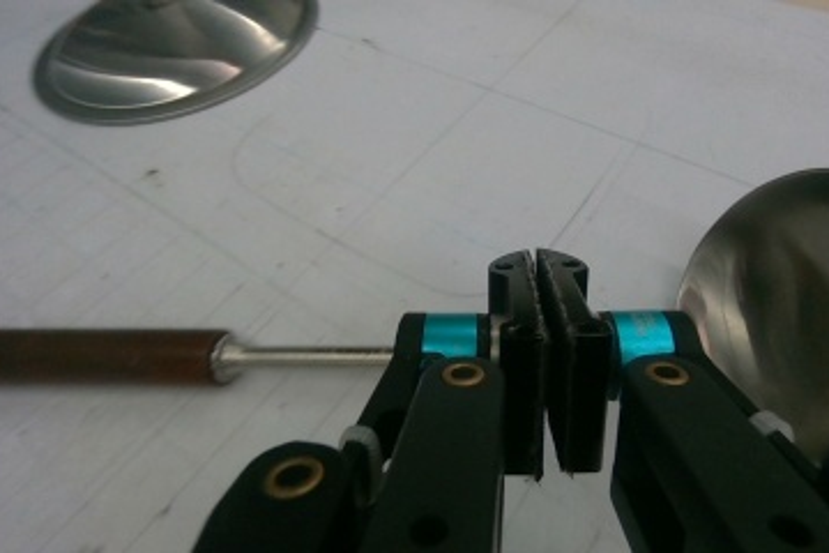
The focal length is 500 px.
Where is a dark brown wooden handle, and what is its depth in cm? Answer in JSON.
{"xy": [37, 355], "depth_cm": 14.7}
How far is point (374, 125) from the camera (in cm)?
21.4
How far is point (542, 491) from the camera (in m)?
0.13
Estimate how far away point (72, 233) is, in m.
0.19
